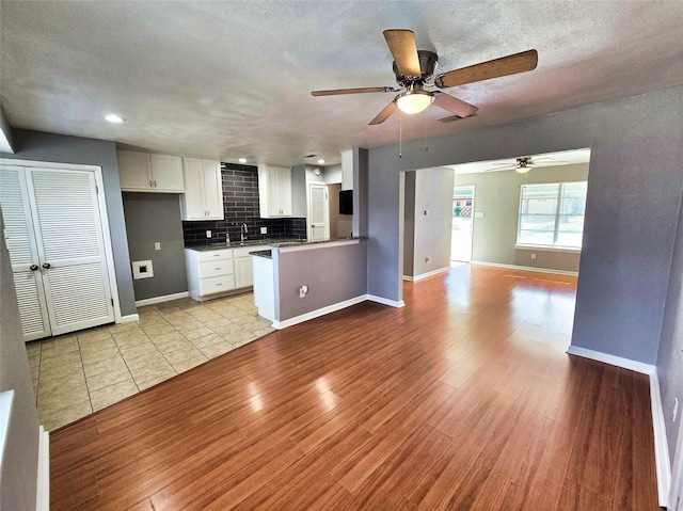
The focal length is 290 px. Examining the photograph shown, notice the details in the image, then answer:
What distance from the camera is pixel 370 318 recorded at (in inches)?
160

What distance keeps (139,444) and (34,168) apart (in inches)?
130

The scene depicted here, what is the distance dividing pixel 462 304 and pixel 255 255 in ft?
10.6

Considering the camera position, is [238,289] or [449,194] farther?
[449,194]

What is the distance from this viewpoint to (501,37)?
5.35 feet

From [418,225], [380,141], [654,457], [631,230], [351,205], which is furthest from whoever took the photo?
[418,225]

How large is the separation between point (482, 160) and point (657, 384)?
8.32ft

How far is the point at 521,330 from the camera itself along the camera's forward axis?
3.58 m

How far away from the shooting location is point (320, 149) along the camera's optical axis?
4391 mm

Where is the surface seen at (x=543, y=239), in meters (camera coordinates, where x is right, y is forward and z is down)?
(4.66, 6.74, -0.37)

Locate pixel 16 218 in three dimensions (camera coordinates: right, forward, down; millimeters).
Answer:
(-3512, 3164, -404)

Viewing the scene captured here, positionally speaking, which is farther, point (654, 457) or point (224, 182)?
point (224, 182)

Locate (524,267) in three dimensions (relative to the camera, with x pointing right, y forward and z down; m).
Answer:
(4.33, 6.93, 0.28)

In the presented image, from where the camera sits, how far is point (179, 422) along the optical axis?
210cm

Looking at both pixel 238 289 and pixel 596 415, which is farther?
pixel 238 289

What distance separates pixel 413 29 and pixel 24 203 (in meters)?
4.24

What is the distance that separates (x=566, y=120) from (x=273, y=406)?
3671 mm

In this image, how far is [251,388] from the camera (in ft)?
8.16

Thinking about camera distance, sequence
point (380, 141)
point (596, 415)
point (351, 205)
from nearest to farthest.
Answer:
point (596, 415) → point (380, 141) → point (351, 205)

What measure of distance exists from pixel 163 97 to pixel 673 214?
4.22 meters

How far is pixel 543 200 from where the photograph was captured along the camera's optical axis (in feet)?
21.9

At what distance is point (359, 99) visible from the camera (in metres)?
2.42

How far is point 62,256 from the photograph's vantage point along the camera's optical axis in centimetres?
347
